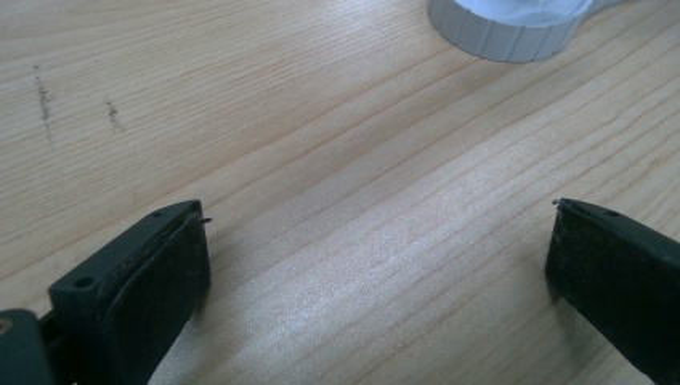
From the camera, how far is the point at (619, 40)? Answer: I'd estimate 136 millimetres.
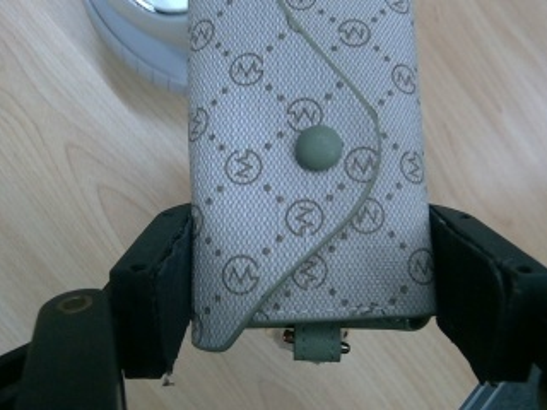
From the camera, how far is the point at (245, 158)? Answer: I'd estimate 85 millimetres.
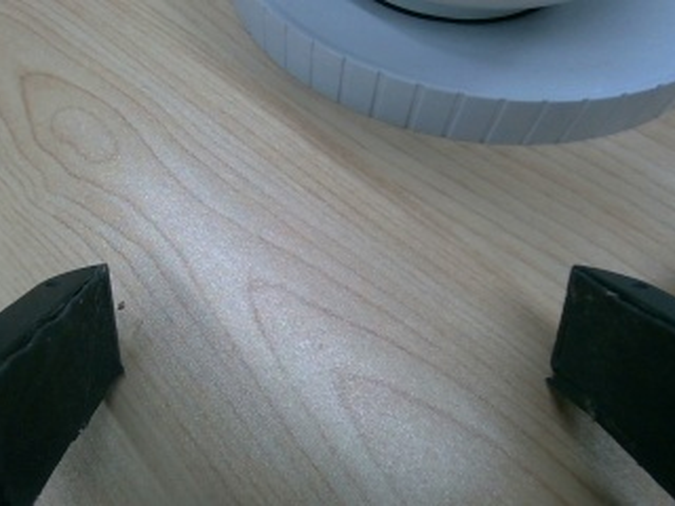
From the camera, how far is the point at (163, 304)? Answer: I'd estimate 98 millimetres.
